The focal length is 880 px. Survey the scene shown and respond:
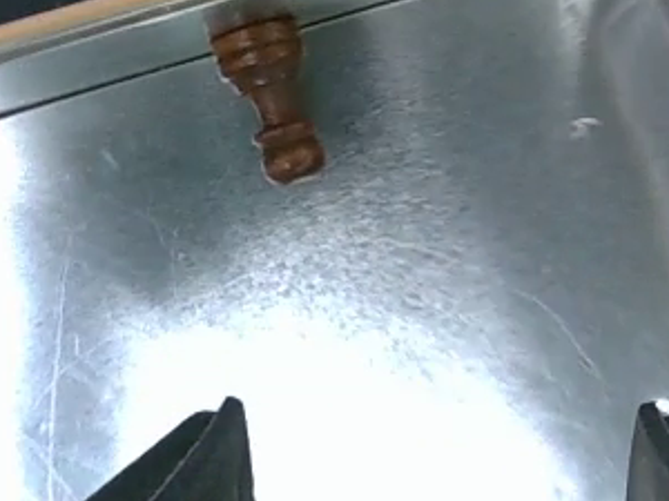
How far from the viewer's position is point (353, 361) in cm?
16.4

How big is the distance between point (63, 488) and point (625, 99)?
0.407 feet

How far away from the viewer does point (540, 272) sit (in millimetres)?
162

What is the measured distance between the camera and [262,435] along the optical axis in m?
0.17

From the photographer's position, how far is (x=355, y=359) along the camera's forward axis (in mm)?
163

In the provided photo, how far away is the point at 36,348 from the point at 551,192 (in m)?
0.10

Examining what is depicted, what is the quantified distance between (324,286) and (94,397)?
45mm

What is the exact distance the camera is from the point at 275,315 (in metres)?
0.16

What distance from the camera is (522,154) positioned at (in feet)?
0.53

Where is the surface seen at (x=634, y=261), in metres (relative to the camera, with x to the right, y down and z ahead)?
(0.057, 0.002, 0.162)

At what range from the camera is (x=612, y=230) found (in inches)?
6.36

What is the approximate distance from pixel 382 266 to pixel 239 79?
0.141 ft

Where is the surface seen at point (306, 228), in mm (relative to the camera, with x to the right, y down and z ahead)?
(-5, -4, 162)

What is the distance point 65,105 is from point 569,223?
0.306 ft

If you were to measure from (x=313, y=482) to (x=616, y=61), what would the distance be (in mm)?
96

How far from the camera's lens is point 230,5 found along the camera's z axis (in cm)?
14.0

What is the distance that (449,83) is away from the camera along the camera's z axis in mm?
160

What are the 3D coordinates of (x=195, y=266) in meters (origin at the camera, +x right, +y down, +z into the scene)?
(-0.024, 0.002, 0.162)
